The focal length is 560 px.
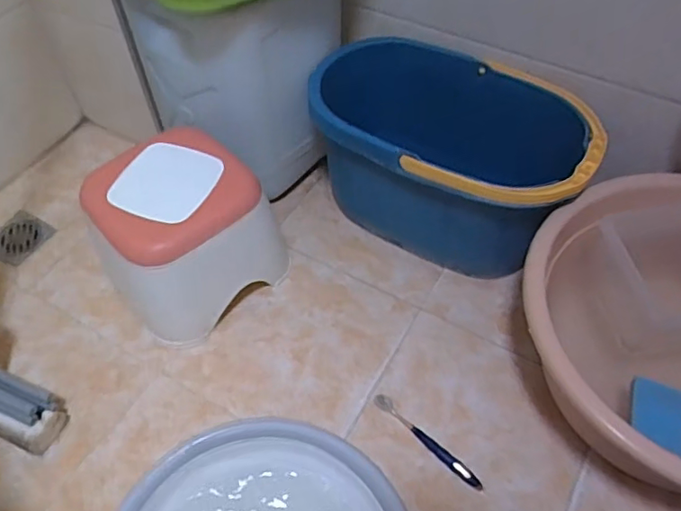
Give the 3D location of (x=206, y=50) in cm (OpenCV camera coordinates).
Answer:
(-19.3, -29.5, 81.0)

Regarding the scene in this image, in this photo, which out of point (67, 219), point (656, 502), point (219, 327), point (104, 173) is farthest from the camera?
point (67, 219)

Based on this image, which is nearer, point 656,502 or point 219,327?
point 656,502

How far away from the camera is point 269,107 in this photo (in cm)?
87.2

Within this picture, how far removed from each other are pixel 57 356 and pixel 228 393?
11.00 inches

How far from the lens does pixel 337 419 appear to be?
80.1 cm

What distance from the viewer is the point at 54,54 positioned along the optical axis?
1059 mm

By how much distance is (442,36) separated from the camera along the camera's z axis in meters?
0.923

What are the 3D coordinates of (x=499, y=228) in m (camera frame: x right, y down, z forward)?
(0.225, -0.039, 0.794)

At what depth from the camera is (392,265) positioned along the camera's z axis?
94.8cm

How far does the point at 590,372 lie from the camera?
2.646 feet

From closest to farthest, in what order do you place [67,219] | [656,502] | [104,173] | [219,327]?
[656,502] → [104,173] → [219,327] → [67,219]

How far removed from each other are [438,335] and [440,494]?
0.768ft

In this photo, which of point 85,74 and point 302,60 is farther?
point 85,74

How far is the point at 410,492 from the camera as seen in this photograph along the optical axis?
2.398 feet

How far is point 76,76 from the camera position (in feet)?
3.663

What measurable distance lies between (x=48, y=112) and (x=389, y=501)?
0.952 metres

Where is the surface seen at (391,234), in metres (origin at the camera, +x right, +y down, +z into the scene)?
(0.088, -0.036, 0.966)

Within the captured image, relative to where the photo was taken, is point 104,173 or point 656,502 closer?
point 656,502

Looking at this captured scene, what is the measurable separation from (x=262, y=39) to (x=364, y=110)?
0.624 ft

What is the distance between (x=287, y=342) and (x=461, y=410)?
27.8 centimetres

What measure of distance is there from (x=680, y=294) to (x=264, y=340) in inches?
25.24

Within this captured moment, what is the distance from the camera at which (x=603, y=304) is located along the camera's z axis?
74.5 centimetres
